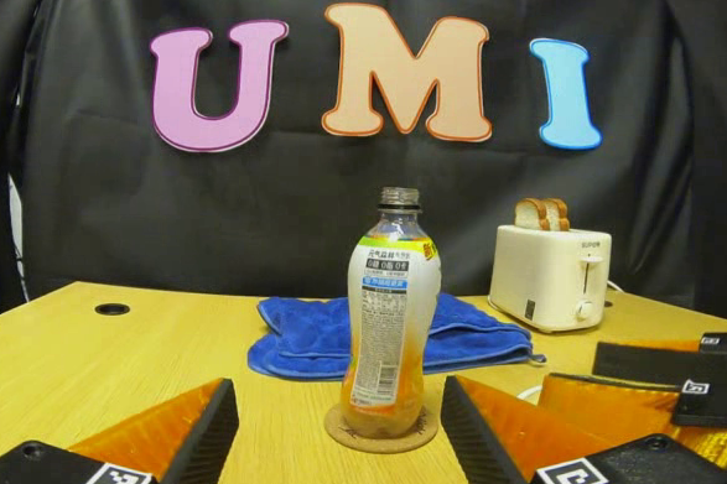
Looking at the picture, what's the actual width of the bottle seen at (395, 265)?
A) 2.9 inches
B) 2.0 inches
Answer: B)
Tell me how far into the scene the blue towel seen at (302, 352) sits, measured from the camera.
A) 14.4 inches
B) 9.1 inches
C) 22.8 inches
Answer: A)
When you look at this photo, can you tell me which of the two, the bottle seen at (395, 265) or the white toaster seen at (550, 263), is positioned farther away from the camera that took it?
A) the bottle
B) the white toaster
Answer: B)
